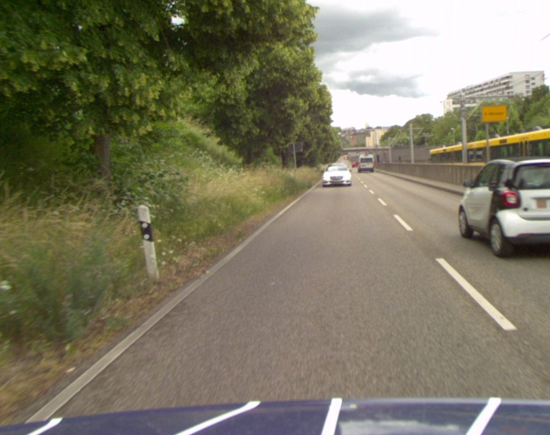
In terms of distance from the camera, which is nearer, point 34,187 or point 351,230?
point 34,187

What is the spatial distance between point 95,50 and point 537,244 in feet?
21.9

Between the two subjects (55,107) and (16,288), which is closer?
(16,288)

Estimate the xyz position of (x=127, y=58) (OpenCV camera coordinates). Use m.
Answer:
(-2.10, -2.35, 7.02)

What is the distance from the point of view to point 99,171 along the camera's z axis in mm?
8837

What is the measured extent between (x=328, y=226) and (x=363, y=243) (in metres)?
2.70

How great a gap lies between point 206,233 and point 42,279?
15.1 feet

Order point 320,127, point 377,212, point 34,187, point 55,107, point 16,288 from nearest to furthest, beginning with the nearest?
point 16,288
point 55,107
point 34,187
point 377,212
point 320,127

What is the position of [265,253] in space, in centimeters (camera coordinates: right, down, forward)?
(-10, 65, 905)

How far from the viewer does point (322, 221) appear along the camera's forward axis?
13.0m

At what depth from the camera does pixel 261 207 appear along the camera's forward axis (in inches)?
615

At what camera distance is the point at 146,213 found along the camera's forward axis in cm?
846

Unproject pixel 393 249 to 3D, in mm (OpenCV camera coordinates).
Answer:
(2264, 580, 8610)

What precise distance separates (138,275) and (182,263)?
1519 millimetres

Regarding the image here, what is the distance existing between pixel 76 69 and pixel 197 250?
13.0 ft

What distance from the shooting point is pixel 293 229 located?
11937 millimetres

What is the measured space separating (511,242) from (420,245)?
8.71 ft

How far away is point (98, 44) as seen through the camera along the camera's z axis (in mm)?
7128

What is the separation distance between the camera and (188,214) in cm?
1081

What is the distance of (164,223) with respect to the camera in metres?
9.33

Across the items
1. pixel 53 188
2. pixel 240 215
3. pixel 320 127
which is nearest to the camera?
pixel 53 188

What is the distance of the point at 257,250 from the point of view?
940 centimetres

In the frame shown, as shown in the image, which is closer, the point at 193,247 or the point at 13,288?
the point at 13,288
